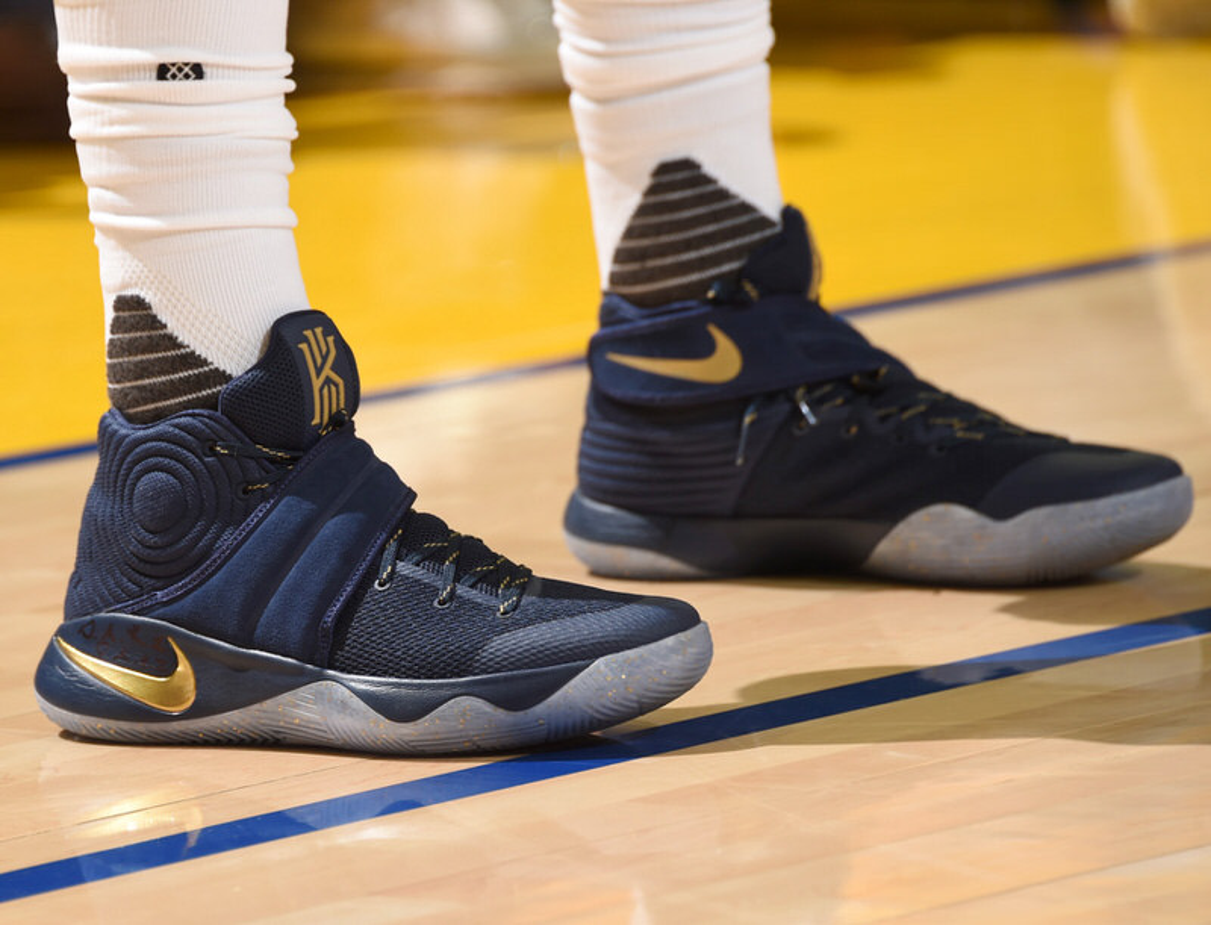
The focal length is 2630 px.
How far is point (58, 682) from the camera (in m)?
1.239
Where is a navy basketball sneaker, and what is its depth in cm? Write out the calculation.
Location: (326, 594)
Opposite edges: (80, 530), (694, 680)
Size in pixels = sqrt((694 - 80)^2 + (680 - 530)^2) = 632 px
Actual size: about 28.8 cm
Depth = focal length * actual size / size in pixels = 2630 * 28.8 / 632 = 119.8 cm
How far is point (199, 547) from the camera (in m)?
1.203
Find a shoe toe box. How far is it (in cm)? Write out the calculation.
Location: (1075, 479)
Opposite edges: (984, 495), (1173, 460)
Size in pixels = sqrt((1173 - 984)^2 + (495 - 460)^2) = 192 px
Actual size: about 10.1 cm
Depth = focal length * actual size / size in pixels = 2630 * 10.1 / 192 = 138.3 cm
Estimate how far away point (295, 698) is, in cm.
119.9
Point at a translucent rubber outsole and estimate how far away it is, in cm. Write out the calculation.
Location: (438, 728)
Opposite edges: (52, 719), (706, 669)
Size in pixels = sqrt((706 - 52)^2 + (719 - 669)^2) = 656 px
Actual size: about 29.5 cm
Depth = focal length * actual size / size in pixels = 2630 * 29.5 / 656 = 118.3 cm
